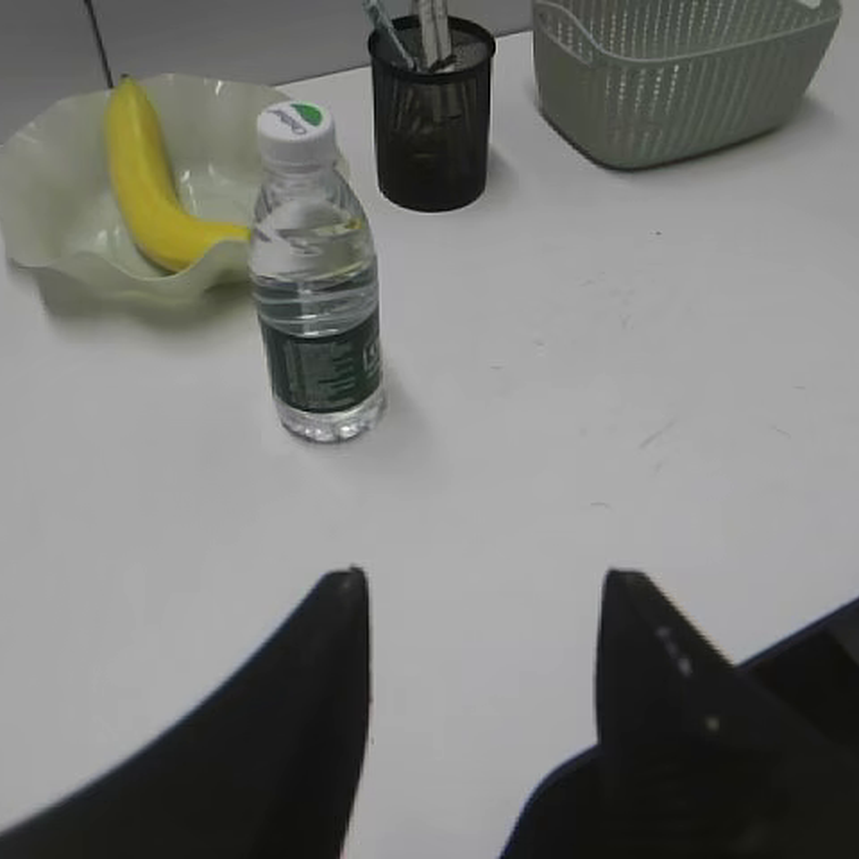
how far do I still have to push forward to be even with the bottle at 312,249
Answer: 264 millimetres
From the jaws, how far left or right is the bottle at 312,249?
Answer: left 67 millimetres
